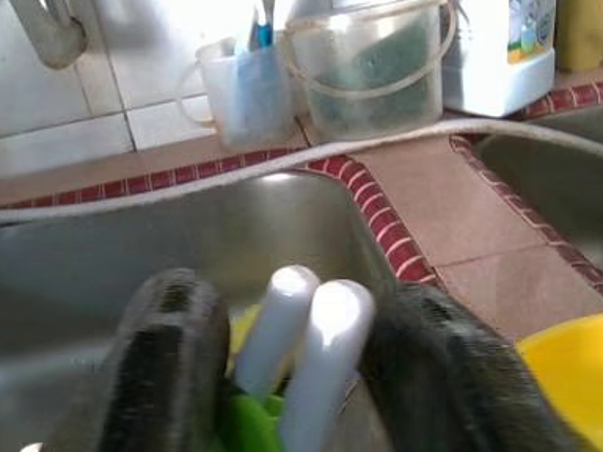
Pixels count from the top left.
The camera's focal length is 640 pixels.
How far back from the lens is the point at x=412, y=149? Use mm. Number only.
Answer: 470
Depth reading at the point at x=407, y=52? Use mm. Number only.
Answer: 444
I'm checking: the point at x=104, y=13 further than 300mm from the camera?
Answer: Yes.
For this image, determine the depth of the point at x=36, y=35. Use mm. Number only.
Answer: 438
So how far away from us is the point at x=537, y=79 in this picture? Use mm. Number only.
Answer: 499
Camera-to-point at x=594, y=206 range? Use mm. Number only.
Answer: 549
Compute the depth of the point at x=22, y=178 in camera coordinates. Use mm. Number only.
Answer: 542
